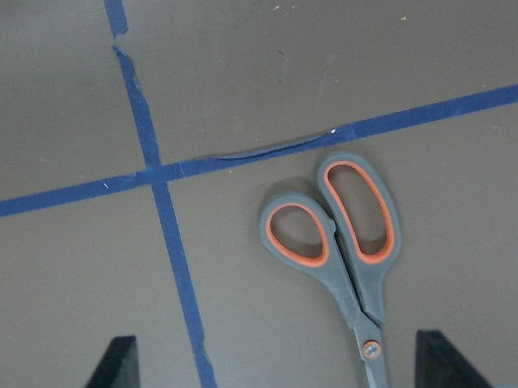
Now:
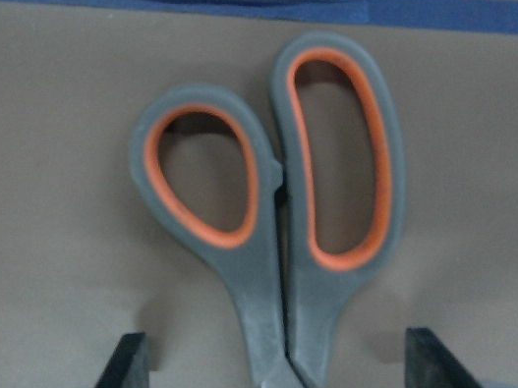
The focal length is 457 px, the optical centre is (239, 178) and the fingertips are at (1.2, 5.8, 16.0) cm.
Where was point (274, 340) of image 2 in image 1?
[353, 304]
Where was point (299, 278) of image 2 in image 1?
[357, 272]
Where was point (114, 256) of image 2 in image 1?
[260, 284]
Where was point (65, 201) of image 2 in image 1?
[231, 264]
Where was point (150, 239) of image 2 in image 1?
[277, 271]
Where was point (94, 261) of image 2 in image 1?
[251, 289]
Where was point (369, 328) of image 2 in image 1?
[400, 286]
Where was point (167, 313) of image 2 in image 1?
[295, 305]
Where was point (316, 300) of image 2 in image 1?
[368, 280]
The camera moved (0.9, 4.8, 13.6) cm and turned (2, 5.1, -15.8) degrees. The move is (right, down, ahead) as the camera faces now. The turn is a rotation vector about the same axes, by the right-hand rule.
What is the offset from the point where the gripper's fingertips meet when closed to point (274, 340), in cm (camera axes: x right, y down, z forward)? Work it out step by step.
Same point in image 1: (353, 304)
Lens distortion: small
Without the rotation = (353, 304) rotated by (-2, -5.1, 15.8) degrees = (272, 340)
Parallax in x = 272 − 274 = -2 px, too small to triangulate
Estimated depth ≈ 14.2 cm
Right of the camera = (x − centre x) × depth ÷ focal length = (274 − 239) × 14.2 ÷ 457 = 1.1 cm
Down from the camera = (y − centre y) × depth ÷ focal length = (340 − 178) × 14.2 ÷ 457 = 5.0 cm
Offset = (right, down, depth) − fingertips = (1.1, 5.0, 14.2) − (1.2, 5.8, 16.0) = (-0.1, -0.8, -1.8) cm
Is that point where the fingertips would close? yes
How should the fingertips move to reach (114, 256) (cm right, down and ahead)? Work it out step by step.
Same point in image 1: (260, 284)
Lens distortion: small
Without the rotation = (260, 284) rotated by (-2, -5.1, 15.8) degrees = (188, 297)
Parallax in x = 188 − 114 = 74 px
Pixels from centre = 188 − 239 = -51 px
Depth = (focal length × move right − pixels from centre × move ahead) ÷ parallax = (457 × 0.9 − (-51) × 13.6) ÷ 74 = (411.3 − (-693.6)) ÷ 74 = 1104.9 ÷ 74 = 14.9 cm
Right of the camera = (x − centre x) × depth ÷ focal length = (114 − 239) × 14.9 ÷ 457 = -4.1 cm
Down from the camera = (y − centre y) × depth ÷ focal length = (256 − 178) × 14.9 ÷ 457 = 2.5 cm
Offset = (right, down, depth) − fingertips = (-4.1, 2.5, 14.9) − (1.2, 5.8, 16.0) = (-5.3, -3.3, -1.1) cm
Is that point where the fingertips would close? no
